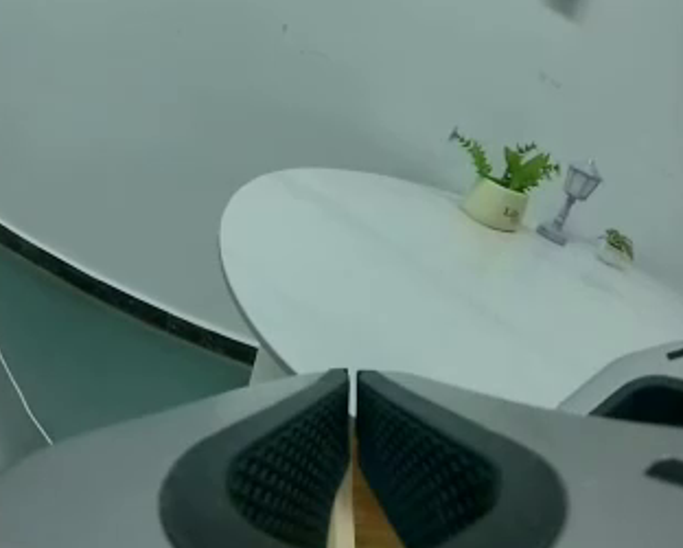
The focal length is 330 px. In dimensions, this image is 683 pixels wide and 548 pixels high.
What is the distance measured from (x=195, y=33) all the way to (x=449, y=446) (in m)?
0.856

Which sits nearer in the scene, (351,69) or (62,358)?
(351,69)

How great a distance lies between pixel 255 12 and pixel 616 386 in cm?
82.0

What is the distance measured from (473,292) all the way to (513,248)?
23.4 cm

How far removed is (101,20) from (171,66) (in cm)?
26.6

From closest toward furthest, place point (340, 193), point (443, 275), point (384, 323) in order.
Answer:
point (384, 323) < point (443, 275) < point (340, 193)

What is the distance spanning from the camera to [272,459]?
7.1 centimetres

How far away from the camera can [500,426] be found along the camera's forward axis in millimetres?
68

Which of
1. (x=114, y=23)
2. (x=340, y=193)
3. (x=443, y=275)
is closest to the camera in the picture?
(x=443, y=275)

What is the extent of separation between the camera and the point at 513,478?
0.170 ft

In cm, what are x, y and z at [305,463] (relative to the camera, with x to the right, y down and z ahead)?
(-1.0, 5.0, 8.5)

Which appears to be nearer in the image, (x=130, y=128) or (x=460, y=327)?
(x=460, y=327)

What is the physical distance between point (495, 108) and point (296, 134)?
1.467 feet

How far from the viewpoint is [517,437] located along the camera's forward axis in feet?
0.205

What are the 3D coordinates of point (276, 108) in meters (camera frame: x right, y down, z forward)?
(-0.147, -0.361, 0.663)

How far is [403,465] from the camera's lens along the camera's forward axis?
3.37 inches

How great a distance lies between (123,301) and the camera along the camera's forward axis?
1.026 meters

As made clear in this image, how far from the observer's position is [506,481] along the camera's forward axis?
0.052m

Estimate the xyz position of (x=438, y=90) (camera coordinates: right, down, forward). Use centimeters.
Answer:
(20.7, -38.1, 60.7)

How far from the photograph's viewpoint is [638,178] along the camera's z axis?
0.634 metres

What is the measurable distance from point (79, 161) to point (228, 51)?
0.572 metres

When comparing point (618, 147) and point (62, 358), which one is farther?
point (62, 358)

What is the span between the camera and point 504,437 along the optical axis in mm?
64
